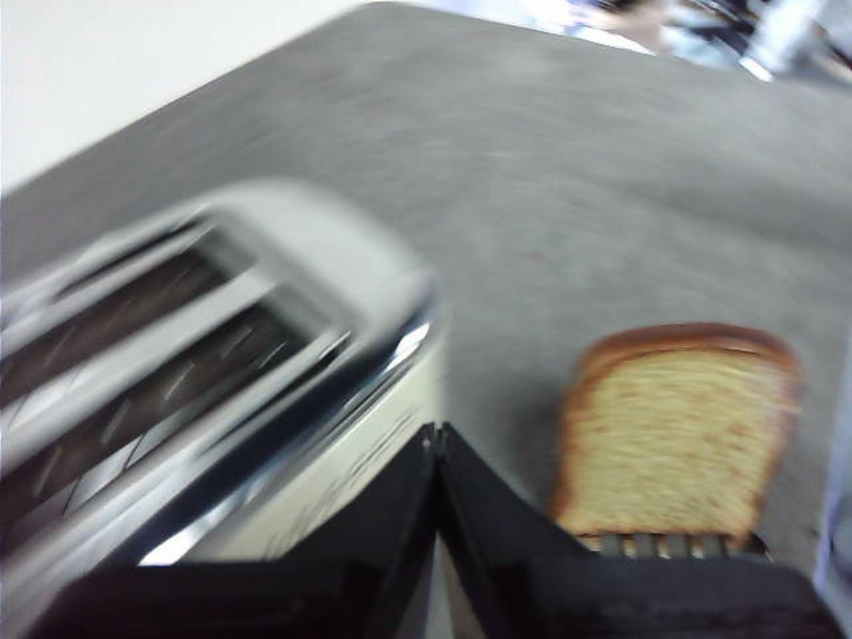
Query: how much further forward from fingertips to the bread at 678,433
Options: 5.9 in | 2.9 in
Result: 5.9 in
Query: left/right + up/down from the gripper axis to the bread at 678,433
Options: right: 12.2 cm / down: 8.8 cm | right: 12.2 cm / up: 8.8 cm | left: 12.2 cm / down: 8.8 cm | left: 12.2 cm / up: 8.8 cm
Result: right: 12.2 cm / down: 8.8 cm
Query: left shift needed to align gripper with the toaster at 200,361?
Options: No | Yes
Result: Yes
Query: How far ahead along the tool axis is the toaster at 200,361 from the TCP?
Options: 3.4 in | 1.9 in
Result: 3.4 in
